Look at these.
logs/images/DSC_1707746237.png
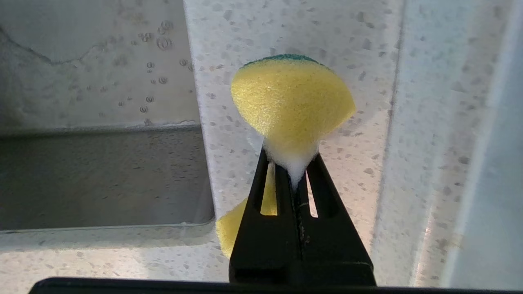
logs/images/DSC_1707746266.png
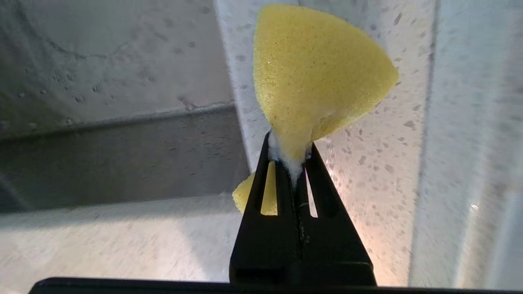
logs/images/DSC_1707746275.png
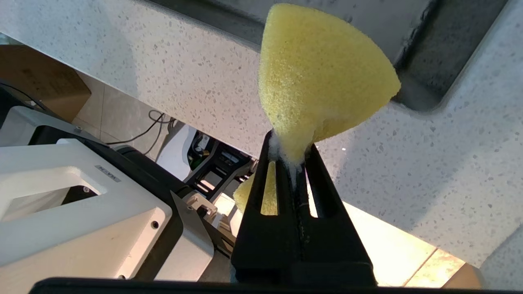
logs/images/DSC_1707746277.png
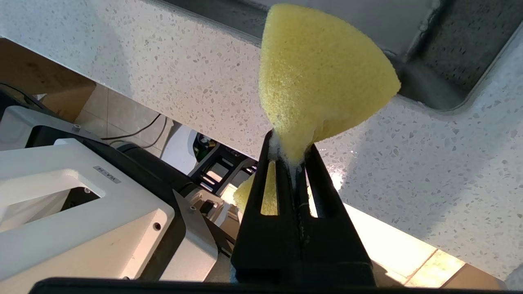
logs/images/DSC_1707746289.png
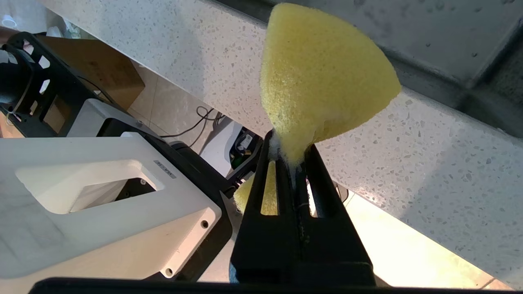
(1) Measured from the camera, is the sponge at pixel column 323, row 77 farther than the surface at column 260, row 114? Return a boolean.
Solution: False
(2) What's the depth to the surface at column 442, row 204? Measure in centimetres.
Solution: Approximately 22 cm
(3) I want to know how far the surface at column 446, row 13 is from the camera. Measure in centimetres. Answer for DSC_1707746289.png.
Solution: Approximately 33 cm
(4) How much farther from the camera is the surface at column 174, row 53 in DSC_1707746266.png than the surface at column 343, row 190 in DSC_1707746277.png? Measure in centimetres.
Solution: 9 cm
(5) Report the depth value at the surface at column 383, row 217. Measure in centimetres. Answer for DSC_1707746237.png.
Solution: Approximately 15 cm
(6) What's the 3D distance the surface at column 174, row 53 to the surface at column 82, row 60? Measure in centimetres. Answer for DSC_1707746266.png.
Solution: Approximately 12 cm
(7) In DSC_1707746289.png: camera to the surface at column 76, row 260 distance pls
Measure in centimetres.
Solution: Approximately 19 cm
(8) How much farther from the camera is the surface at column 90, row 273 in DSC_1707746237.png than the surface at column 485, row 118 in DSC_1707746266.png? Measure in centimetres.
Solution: 7 cm
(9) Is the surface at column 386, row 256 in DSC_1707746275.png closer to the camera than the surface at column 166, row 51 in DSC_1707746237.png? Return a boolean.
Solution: False
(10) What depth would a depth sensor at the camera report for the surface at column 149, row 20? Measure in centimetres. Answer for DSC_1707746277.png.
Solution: Approximately 24 cm
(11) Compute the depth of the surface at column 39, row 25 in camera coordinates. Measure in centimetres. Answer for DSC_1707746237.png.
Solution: Approximately 30 cm
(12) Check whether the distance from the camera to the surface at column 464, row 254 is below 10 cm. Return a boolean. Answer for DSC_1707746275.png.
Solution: False
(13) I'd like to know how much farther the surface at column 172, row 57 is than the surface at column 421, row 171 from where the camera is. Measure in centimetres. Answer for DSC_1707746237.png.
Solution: Approximately 19 cm
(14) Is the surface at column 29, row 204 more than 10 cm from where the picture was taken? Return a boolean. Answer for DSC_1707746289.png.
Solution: True
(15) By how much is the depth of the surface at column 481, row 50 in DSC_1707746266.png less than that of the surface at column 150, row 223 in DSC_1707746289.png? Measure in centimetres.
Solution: 16 cm
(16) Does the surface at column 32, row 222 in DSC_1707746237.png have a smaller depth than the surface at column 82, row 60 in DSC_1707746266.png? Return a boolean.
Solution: True
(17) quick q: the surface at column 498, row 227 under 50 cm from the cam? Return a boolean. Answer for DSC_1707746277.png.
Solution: True
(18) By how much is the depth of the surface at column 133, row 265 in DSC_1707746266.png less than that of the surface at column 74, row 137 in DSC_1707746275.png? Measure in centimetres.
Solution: 20 cm
